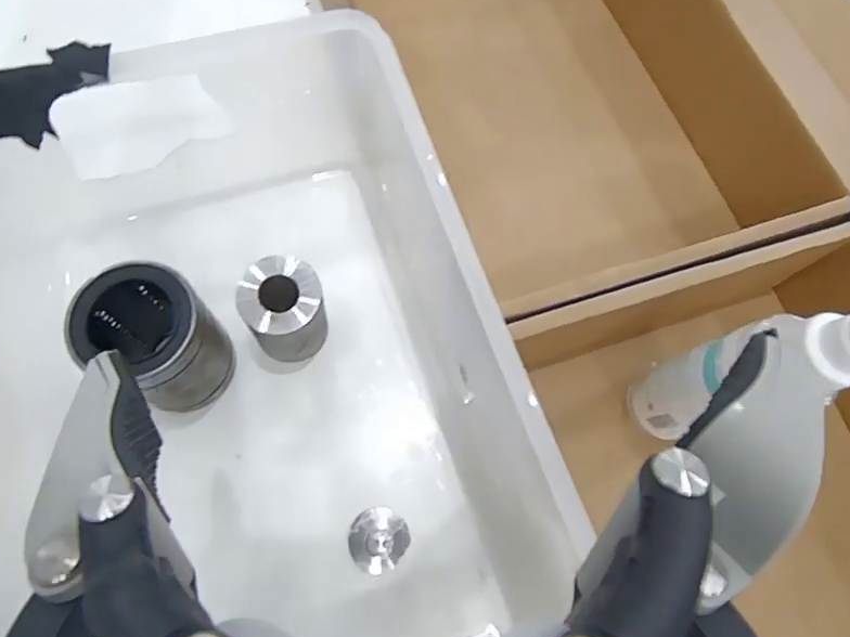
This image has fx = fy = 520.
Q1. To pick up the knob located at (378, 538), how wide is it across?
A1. 2.4 centimetres wide.

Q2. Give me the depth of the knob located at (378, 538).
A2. It's 20.6 centimetres away.

